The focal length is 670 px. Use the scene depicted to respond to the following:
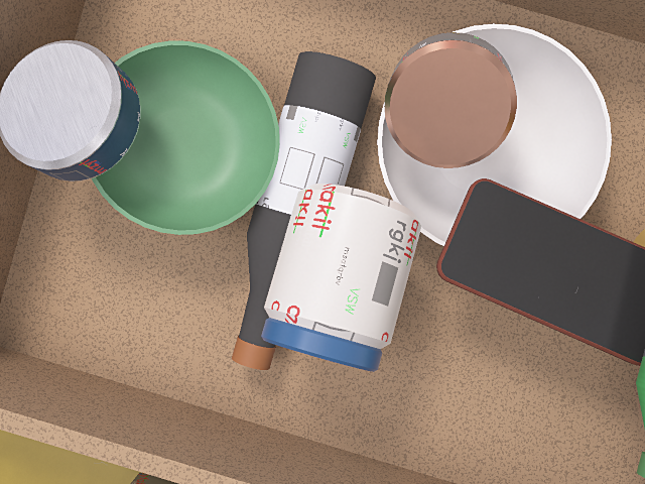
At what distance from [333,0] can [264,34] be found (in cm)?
6.0

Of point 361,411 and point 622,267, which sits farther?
point 361,411

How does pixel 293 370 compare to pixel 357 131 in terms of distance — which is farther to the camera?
pixel 293 370

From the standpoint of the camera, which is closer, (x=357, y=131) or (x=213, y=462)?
(x=213, y=462)

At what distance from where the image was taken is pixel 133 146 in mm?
482

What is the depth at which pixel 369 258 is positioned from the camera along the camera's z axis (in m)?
0.397

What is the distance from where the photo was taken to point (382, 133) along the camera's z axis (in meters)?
0.466

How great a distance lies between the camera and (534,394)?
1.731ft

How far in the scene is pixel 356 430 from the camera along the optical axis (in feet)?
1.744

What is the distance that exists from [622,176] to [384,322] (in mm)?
250

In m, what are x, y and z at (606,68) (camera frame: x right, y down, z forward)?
(0.222, -0.136, 0.521)

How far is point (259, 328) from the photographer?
0.486m

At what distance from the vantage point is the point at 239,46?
20.74 inches

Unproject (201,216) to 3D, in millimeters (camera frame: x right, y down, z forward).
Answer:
(-87, -18, 478)

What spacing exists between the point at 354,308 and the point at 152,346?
0.214 metres

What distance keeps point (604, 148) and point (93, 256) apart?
1.293 feet

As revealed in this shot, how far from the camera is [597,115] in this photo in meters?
0.470
